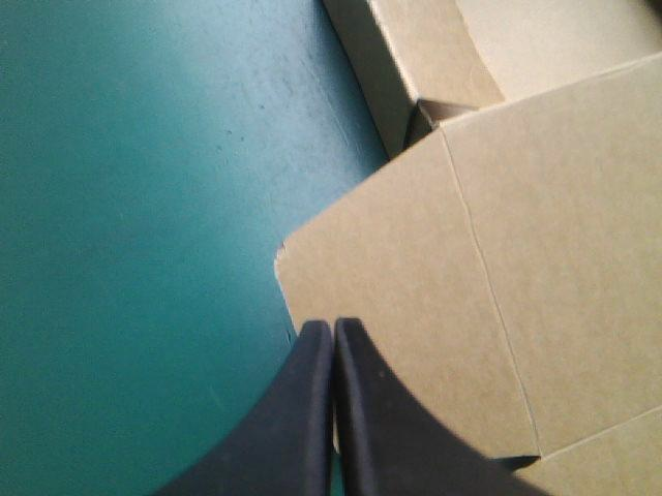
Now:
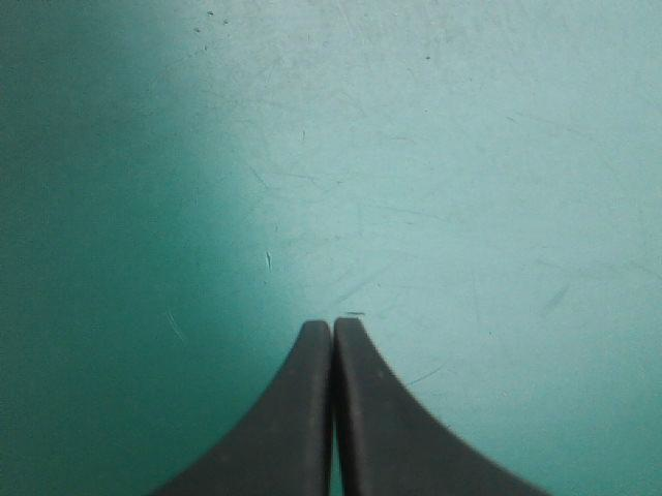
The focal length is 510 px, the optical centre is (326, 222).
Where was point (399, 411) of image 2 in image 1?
on the gripper
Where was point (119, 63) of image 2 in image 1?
[155, 180]
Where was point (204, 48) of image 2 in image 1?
[223, 161]
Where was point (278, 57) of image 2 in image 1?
[284, 164]
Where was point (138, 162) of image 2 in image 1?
[175, 263]
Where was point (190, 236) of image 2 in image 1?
[221, 321]
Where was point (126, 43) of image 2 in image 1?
[160, 163]
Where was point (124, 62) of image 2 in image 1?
[159, 179]
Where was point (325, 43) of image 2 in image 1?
[321, 149]
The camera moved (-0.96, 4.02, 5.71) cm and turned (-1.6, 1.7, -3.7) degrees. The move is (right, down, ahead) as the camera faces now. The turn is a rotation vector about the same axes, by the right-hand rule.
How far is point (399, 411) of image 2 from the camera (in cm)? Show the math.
Match in image 1: it moves with the camera, so can't triangulate
Estimated depth ≈ 7.8 cm
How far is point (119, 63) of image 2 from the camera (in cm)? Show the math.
Match in image 1: (155, 180)
Lens distortion: small
Corrected for the turn = (155, 180) rotated by (1.6, -1.7, 3.7) degrees = (141, 154)
Parallax in y = 154 - 63 = 91 px
Pixels from centre = 154 - 222 = -68 px
Depth = (focal length × move down - pixels from centre × move ahead) / parallax = (510 × 4.02 - (-68) × 5.71) / 91 = (2050.2 - (-388.28)) / 91 = 2438.48 / 91 = 26.8 cm
